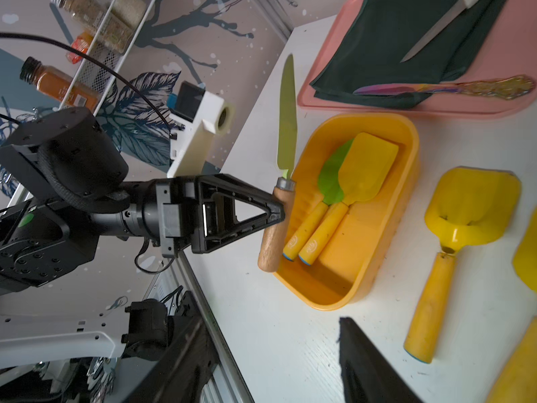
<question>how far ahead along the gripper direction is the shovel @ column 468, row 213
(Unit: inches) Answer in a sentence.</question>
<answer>The gripper's remaining advance to be level with the shovel @ column 468, row 213 is 5.5 inches.</answer>
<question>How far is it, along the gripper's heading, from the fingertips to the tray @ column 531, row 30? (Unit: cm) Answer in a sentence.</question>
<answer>For the fingertips to be even with the tray @ column 531, row 30, the arm must advance 26.2 centimetres.</answer>
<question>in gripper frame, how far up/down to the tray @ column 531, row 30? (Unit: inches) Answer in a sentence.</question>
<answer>The up/down move of the end effector in its own frame that lines it up with the tray @ column 531, row 30 is 5.4 inches up.</answer>
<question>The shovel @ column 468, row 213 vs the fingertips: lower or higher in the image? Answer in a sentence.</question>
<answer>In the image, the shovel @ column 468, row 213 appears higher than the fingertips.</answer>
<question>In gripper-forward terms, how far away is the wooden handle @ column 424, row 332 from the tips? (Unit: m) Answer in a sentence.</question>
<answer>In the pointing direction, the distance still to close between the jaws and the wooden handle @ column 424, row 332 is 0.083 metres.</answer>
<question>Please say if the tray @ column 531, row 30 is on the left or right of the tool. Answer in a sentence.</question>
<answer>To reach the tray @ column 531, row 30, the hand has to go right.</answer>
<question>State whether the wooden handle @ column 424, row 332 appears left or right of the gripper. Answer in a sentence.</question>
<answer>For alignment with the wooden handle @ column 424, row 332, the direction of travel is right.</answer>
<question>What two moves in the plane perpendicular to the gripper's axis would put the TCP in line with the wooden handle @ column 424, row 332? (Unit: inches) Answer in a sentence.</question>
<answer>Aligning the claw with the wooden handle @ column 424, row 332 in the end effector's frame takes 5.9 inches to the right and 4.7 inches down.</answer>
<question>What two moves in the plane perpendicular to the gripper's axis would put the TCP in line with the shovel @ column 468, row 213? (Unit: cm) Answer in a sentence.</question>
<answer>To center the shovel @ column 468, row 213 on the tool axis, the gripper moves 20.2 centimetres to the right and 2.7 centimetres down.</answer>
